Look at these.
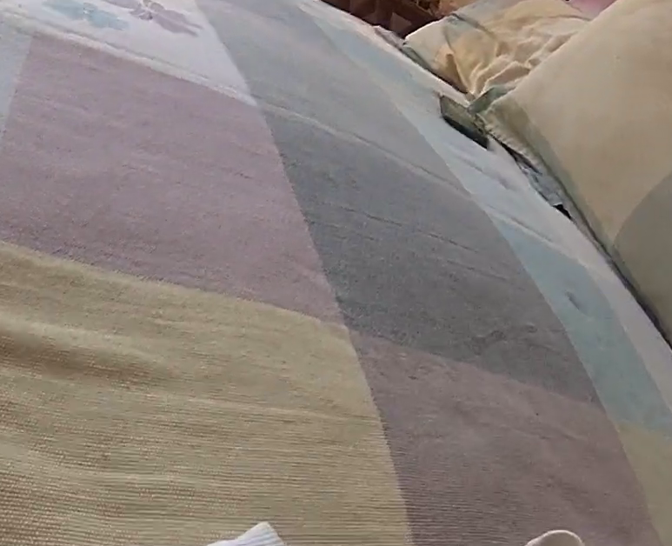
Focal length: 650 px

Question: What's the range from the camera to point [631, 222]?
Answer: Roughly 77.5 cm.

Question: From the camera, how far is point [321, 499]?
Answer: I'd say 21.5 cm.

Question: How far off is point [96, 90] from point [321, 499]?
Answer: About 27.2 cm.

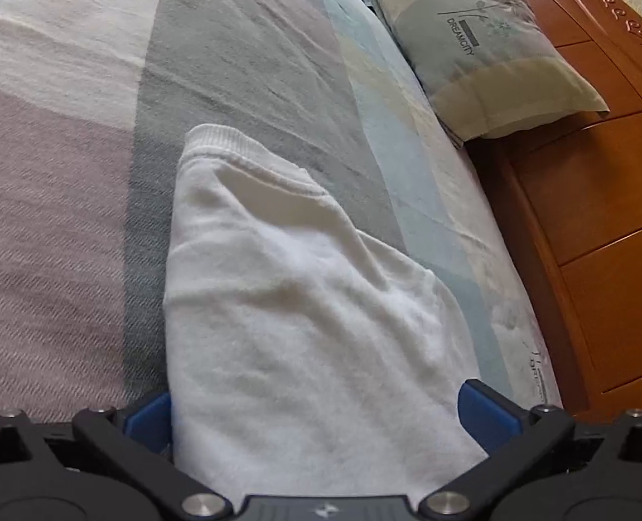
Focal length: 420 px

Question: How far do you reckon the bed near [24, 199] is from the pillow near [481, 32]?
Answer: Just about 84.2 cm.

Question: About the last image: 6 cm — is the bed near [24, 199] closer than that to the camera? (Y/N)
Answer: N

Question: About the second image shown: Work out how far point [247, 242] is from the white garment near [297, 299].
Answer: Roughly 3.1 cm in a straight line.

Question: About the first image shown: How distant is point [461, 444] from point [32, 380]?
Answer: 19.2 cm

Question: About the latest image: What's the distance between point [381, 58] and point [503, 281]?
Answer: ~41.2 cm

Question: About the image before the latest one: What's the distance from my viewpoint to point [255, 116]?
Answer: It's roughly 45.8 cm from the lens.

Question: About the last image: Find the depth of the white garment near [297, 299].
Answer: It's roughly 16.5 cm from the lens.

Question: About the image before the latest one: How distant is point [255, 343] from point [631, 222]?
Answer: approx 67.1 cm

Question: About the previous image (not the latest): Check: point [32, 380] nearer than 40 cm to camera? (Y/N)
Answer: Y

